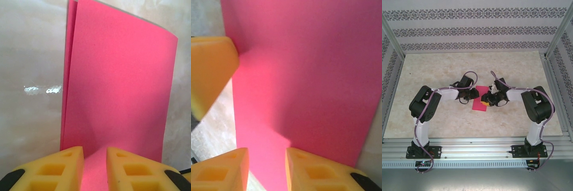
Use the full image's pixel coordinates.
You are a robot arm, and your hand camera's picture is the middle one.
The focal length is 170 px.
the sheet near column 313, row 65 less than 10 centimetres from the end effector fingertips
Yes.
